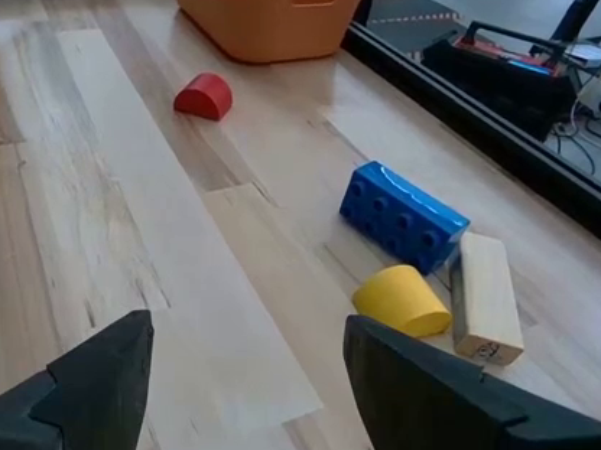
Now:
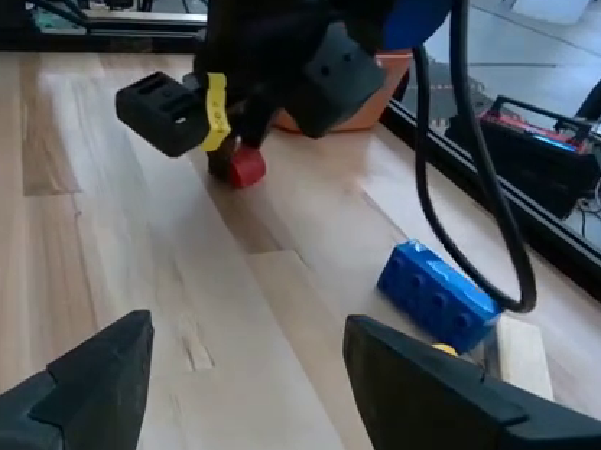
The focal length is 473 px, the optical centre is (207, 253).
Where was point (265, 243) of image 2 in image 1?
[222, 178]
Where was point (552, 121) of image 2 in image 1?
[527, 46]
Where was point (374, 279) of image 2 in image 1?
[336, 205]
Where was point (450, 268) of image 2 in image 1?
[412, 187]
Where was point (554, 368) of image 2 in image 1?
[517, 279]
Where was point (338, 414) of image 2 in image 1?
[300, 344]
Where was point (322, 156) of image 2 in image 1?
[284, 88]
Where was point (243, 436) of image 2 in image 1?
[201, 374]
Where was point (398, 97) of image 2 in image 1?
[360, 20]
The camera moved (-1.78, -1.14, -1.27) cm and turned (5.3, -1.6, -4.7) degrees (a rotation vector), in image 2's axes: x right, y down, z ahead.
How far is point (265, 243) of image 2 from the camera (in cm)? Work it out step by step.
In image 1: (222, 178)
Lens distortion: small
Without the rotation = (222, 178) rotated by (-5.3, 1.6, 4.7) degrees = (239, 224)
Disparity in x = 239 - 265 = -26 px
Pixels from centre = 239 - 207 = 32 px
Depth = (focal length * move right - pixels from centre * move ahead) / disparity = (473 * (-1.78) - 32 * (-1.27)) / (-26) = (-841.94 - (-40.64)) / (-26) = -801.3 / (-26) = 30.8 cm
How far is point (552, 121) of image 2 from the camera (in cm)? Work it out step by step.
In image 1: (527, 46)
Lens distortion: small
Without the rotation = (527, 46) rotated by (-5.3, 1.6, 4.7) degrees = (550, 119)
Disparity in x = 550 - 552 = -2 px, too small to triangulate
Depth: about 180.3 cm
